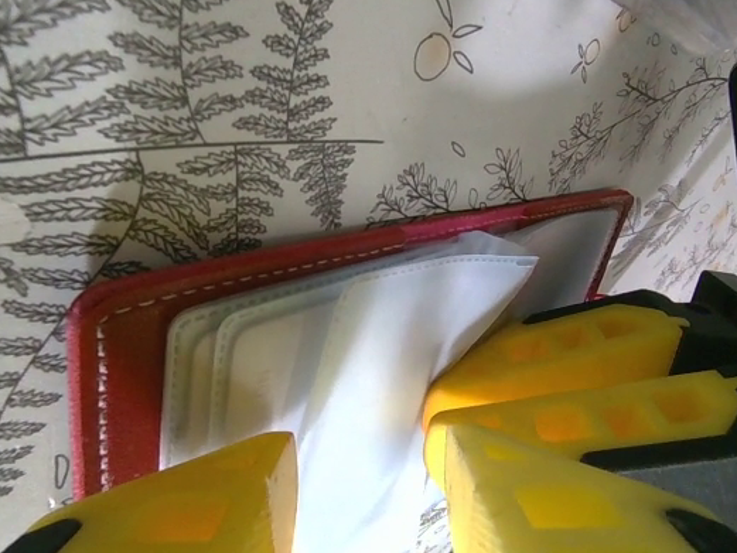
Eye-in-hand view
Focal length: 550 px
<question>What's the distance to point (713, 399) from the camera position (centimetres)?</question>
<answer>10.8 cm.</answer>
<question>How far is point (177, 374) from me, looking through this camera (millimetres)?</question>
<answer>About 80 mm from the camera.</answer>
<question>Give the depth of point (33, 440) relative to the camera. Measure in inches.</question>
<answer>Roughly 3.0 in.</answer>
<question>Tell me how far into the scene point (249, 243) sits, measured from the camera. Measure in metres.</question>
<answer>Close to 0.084 m.</answer>
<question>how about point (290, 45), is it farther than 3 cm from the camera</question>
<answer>yes</answer>
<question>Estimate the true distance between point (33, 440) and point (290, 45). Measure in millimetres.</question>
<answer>Approximately 65 mm.</answer>
